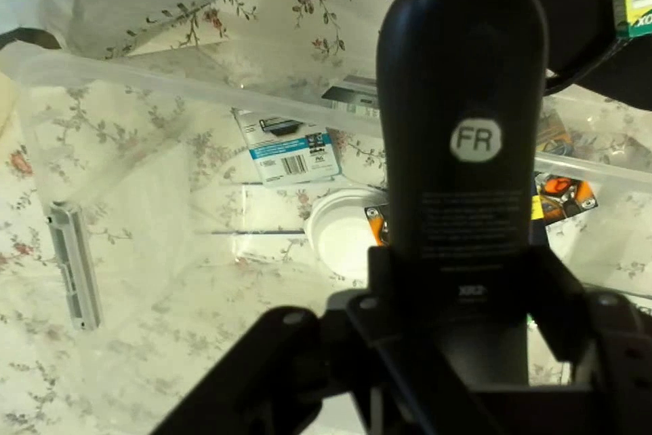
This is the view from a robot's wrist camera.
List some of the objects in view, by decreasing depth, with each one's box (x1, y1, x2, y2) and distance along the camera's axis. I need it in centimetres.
white round container: [305, 189, 386, 280], 62.7 cm
orange black package: [365, 205, 389, 246], 59.5 cm
orange black package: [535, 111, 598, 225], 57.6 cm

